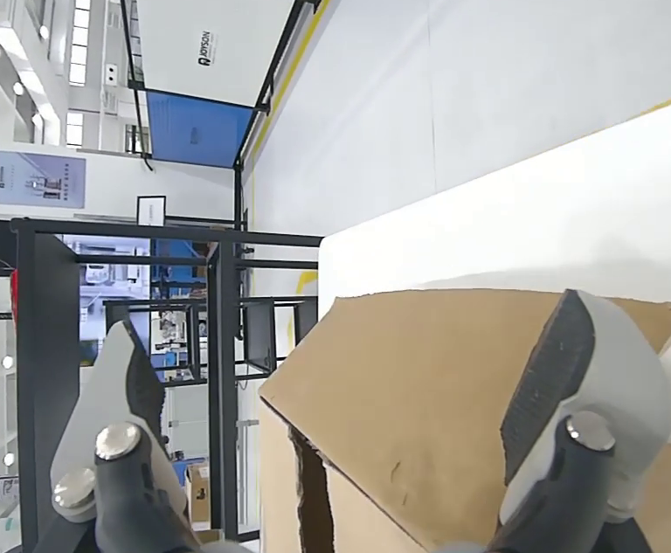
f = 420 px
camera distance: the surface at (395, 257) less than the surface at (448, 110)? -> Yes.
Which object, the surface at (488, 52) or the surface at (621, 64), has more distance to the camera? -> surface at (488, 52)
The surface at (117, 437) — depth in inches? Just the number. -> 3.2
What's the distance to the surface at (150, 499) from the camera position in inches? Just the number. -> 2.8
What's the range from the camera to the surface at (522, 250) in inches? Just the number. -> 11.7
What's the spatial distance between the surface at (150, 499) and the surface at (395, 257) in inches? Just the number. -> 16.9
